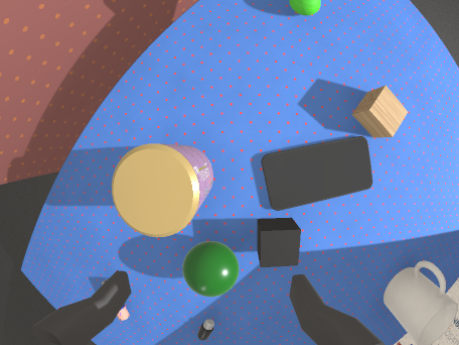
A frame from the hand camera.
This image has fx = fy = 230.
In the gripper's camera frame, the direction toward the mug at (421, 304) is down.
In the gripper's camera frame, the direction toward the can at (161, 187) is up.
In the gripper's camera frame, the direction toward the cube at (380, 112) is up.
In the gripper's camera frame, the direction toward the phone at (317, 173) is up.
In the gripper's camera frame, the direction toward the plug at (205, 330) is down.
